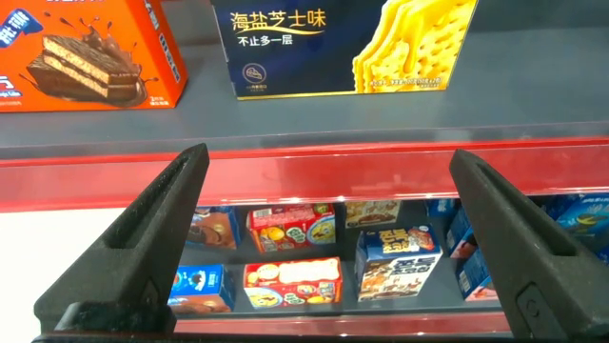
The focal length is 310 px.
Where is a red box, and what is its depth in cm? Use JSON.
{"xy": [292, 282], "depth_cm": 52.1}
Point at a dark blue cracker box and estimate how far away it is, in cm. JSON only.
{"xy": [202, 295], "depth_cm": 51.5}
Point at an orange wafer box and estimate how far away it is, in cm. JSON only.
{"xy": [89, 53], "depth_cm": 24.9}
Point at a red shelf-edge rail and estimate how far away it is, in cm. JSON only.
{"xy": [377, 171], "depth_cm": 24.4}
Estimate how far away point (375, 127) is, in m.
0.26
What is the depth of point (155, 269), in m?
0.08
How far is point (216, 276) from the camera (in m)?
0.53
